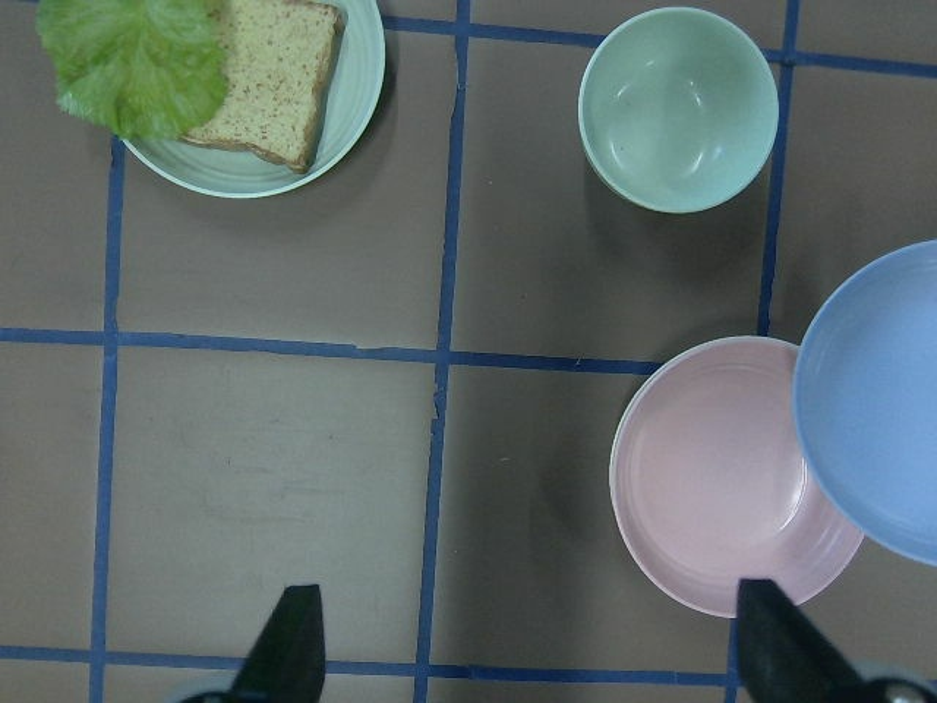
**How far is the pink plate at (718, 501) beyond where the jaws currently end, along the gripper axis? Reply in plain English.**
That'd be 34.9 cm.

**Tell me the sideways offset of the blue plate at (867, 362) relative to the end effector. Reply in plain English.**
Something like 25.3 cm right.

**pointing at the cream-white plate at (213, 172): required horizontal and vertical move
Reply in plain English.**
Go 20.0 cm left and 15.0 cm up.

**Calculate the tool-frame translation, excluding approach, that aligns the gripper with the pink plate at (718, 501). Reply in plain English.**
Go 17.2 cm right and 9.5 cm down.

